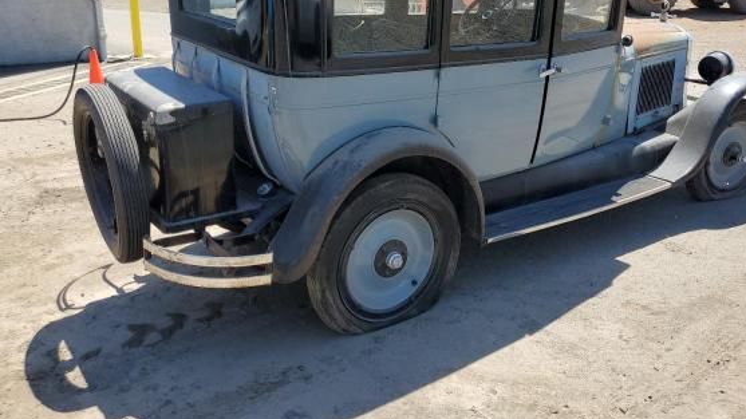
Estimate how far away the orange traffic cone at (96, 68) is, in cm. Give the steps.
Edges: (95, 49), (96, 84)
True span ≈ 35.5 cm
Apparent span = sqrt((96 - 95)^2 + (84 - 49)^2) = 35 px
Focal length ≈ 680 px
Distance = focal length * true span / apparent span = 680 * 35.5 / 35 = 689.7 cm
